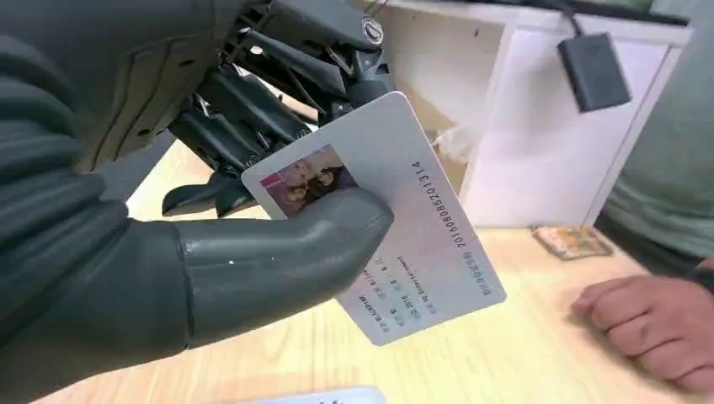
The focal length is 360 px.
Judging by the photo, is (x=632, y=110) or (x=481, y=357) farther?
(x=632, y=110)

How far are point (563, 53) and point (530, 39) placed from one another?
0.131 feet

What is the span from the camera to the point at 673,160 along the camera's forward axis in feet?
1.690

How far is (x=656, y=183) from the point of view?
53.8 centimetres

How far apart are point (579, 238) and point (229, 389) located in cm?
41.9

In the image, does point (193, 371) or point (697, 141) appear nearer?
point (193, 371)

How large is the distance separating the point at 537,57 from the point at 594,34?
0.161ft

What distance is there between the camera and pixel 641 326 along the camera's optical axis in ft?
0.929

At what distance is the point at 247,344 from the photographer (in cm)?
26.6

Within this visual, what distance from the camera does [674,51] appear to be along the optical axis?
374 millimetres

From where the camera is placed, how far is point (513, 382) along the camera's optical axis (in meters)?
0.269

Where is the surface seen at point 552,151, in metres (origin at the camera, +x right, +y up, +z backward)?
(0.214, 0.065, -0.413)

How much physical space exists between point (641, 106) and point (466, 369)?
13.83 inches

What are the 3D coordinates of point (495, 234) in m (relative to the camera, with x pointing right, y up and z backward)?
(0.160, -0.032, -0.446)

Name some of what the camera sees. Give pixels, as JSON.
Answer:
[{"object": "card", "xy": [396, 223]}]

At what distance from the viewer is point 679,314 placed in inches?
11.22

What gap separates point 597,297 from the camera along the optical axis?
12.53 inches

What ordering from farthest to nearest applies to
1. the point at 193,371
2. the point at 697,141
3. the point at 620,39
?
the point at 697,141 → the point at 620,39 → the point at 193,371
